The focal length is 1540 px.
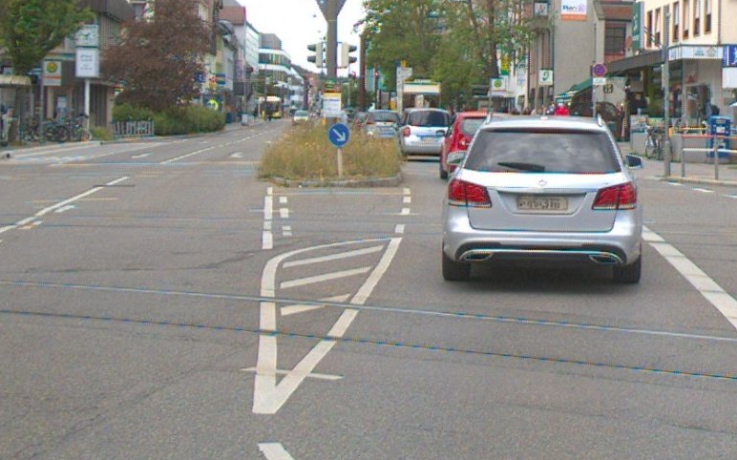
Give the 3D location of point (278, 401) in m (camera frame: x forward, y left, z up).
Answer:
(8.61, 0.48, -0.88)

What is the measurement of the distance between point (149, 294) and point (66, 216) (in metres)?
10.2

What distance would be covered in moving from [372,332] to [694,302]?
3112mm

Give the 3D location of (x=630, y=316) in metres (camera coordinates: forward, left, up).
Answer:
(12.20, -2.07, -0.66)

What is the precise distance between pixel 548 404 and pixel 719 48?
51.0 m

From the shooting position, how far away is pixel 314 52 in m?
37.8

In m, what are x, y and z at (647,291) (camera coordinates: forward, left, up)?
(13.76, -2.51, -0.54)

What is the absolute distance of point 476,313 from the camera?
12327mm

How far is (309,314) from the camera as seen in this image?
12.5 meters

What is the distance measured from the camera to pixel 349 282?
47.3 ft

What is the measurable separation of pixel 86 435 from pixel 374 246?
33.6 feet

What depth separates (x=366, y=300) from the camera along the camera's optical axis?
13.3 metres

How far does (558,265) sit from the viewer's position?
12817 mm

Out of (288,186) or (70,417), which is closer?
(70,417)

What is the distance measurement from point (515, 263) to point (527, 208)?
45 centimetres

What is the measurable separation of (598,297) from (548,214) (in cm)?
100

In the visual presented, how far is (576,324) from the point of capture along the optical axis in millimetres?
11727

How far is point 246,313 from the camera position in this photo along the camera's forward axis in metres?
12.6

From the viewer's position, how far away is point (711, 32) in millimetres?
61698
